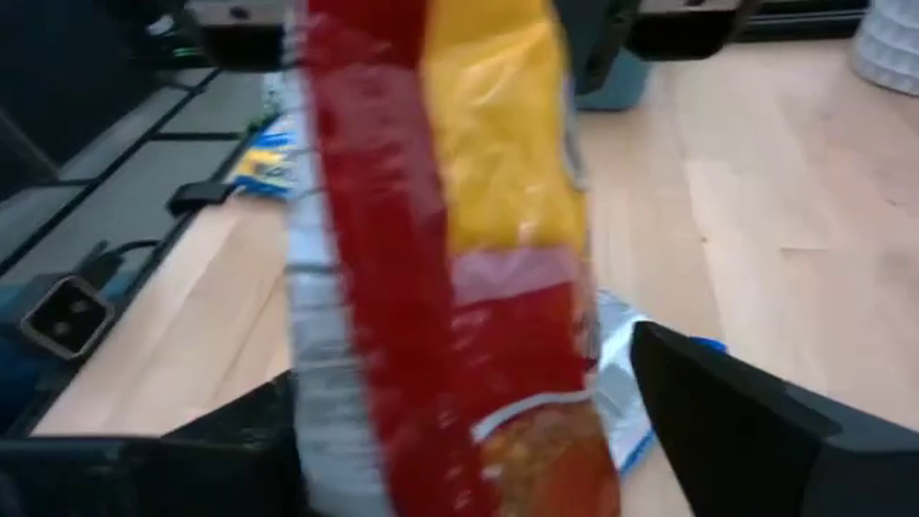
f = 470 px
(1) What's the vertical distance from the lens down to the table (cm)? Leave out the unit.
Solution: 24.9
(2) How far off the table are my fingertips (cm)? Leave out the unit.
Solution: 15.4
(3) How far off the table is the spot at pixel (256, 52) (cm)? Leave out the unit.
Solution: 18.4
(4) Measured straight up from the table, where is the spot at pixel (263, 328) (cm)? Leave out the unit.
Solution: 0.0
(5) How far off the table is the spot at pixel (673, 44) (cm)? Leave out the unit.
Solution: 16.9
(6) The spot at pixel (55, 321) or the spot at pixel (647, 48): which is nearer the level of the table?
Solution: spot at pixel (55, 321)
